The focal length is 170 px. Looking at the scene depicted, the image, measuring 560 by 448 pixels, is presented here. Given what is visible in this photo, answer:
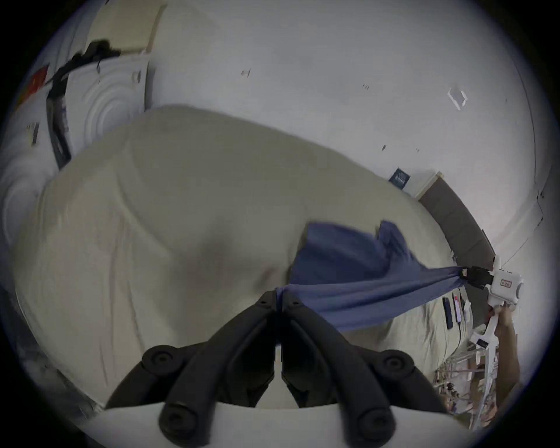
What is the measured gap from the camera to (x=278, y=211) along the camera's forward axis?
1.226 ft

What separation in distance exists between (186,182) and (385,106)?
1.11m

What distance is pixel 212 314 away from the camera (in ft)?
0.65

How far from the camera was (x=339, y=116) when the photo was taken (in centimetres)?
79.9

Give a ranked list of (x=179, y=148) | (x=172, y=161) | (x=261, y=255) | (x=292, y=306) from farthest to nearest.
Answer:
(x=179, y=148) > (x=172, y=161) > (x=261, y=255) > (x=292, y=306)

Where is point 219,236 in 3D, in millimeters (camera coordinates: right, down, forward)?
(-108, 20, 282)

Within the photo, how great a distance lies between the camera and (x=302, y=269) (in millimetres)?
300

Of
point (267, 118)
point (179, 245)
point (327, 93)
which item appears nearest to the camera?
point (179, 245)

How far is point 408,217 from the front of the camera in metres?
0.71

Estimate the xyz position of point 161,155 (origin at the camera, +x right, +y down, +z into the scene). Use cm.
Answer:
(-32.8, -19.1, 35.3)

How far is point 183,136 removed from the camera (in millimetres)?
449

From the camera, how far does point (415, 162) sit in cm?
93.6

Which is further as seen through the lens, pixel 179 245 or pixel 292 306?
pixel 179 245

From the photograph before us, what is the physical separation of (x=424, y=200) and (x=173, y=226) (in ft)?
5.26

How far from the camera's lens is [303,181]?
1.651ft

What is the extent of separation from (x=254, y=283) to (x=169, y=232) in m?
0.17

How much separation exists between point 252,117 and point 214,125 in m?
0.35

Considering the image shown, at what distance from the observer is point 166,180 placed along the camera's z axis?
31.1cm

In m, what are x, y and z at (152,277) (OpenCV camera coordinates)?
(-0.192, 0.079, 0.191)

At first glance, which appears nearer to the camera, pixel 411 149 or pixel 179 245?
pixel 179 245

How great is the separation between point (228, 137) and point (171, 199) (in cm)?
36.5

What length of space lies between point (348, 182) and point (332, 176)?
0.258ft

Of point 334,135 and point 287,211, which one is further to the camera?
point 334,135
